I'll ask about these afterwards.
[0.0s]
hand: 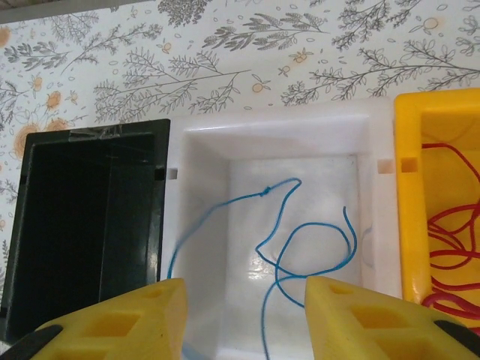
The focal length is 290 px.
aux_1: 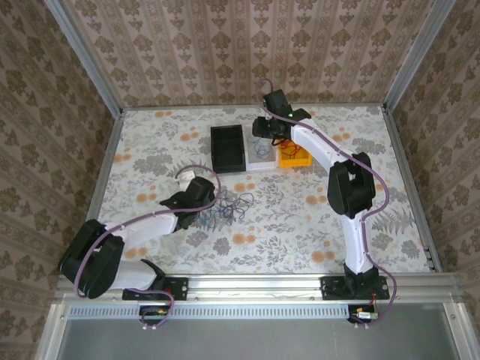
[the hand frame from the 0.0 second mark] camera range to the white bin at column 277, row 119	15.5 centimeters
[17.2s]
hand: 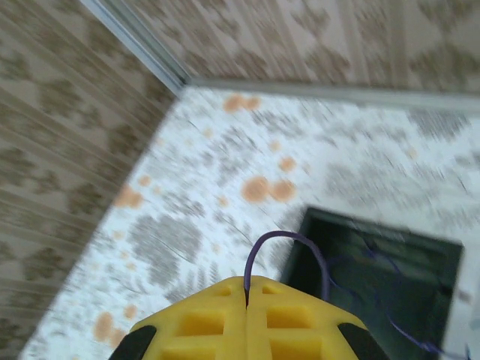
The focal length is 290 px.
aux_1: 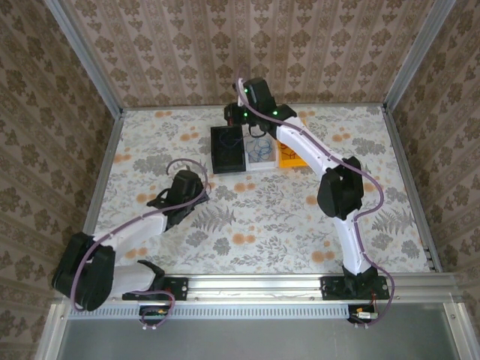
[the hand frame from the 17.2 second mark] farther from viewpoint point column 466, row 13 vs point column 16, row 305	point column 16, row 305
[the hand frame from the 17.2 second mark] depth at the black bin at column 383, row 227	22.9 centimeters
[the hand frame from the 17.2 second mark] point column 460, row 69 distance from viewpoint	31.3 centimeters
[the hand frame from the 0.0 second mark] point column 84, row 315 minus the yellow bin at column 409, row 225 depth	-5.9 centimeters
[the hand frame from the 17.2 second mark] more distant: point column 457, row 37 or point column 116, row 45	point column 116, row 45
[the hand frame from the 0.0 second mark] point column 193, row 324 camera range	17.3 centimeters
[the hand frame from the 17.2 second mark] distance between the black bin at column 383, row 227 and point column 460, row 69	21.7 centimeters
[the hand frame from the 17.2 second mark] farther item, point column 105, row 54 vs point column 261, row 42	point column 105, row 54
